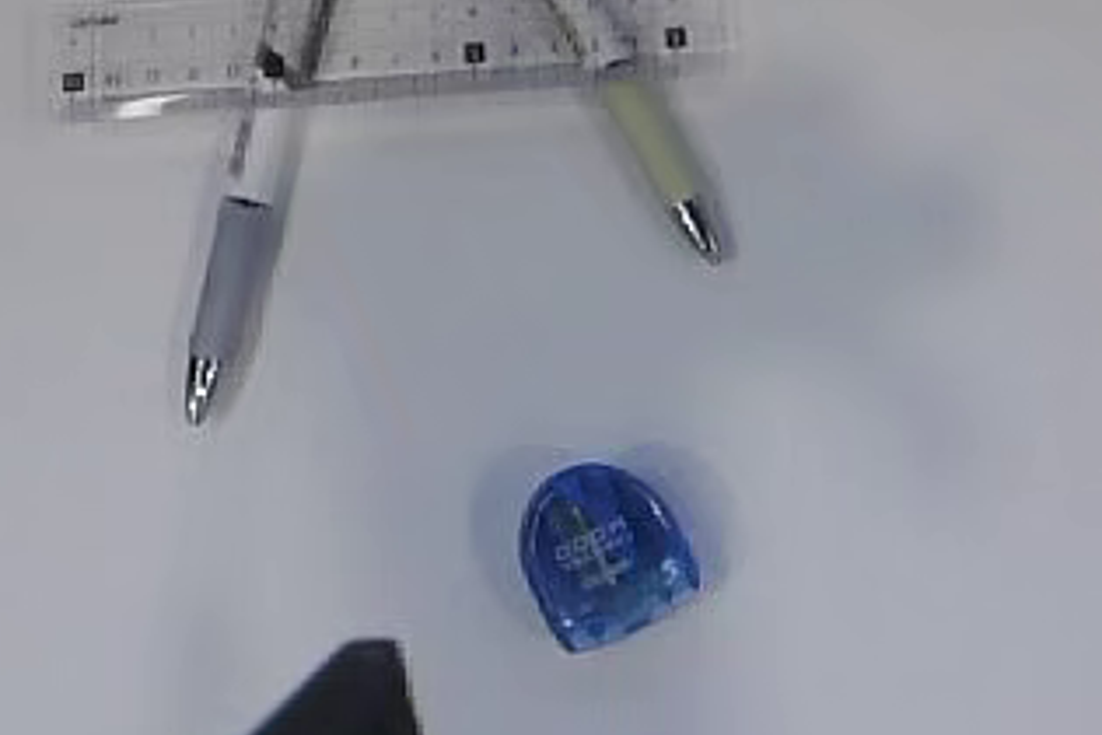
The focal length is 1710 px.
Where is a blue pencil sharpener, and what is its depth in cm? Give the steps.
Location: (610, 565)
Edges: (564, 474), (641, 628)
Apparent size = sqrt((641 - 564)**2 + (628 - 474)**2) = 172 px
Physical size ~ 3.9 cm
Distance = focal length * physical size / apparent size = 1710 * 3.9 / 172 = 38.8 cm
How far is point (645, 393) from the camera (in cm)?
41.6
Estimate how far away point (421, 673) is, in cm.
40.8
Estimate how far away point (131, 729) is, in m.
0.409
